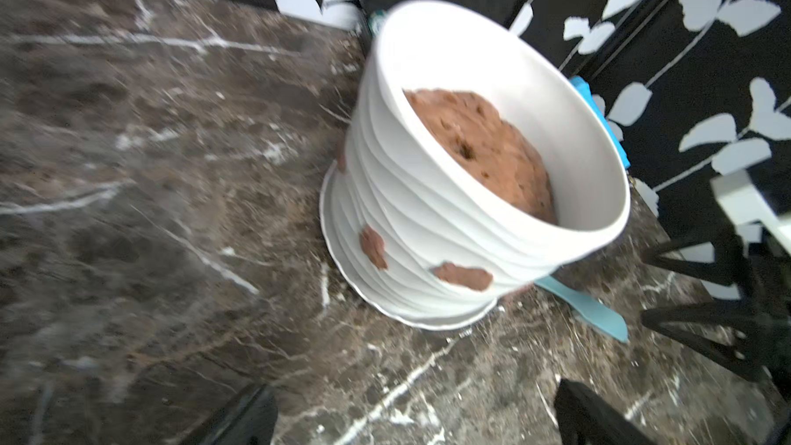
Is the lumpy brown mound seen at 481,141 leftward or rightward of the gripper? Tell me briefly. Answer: Going by the photo, right.
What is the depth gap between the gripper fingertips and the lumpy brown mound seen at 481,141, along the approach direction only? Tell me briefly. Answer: Approx. 20.0 centimeters.
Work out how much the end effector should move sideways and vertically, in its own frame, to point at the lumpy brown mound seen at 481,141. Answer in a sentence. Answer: It's 5.8 centimeters right and 3.4 centimeters up in the gripper's frame.
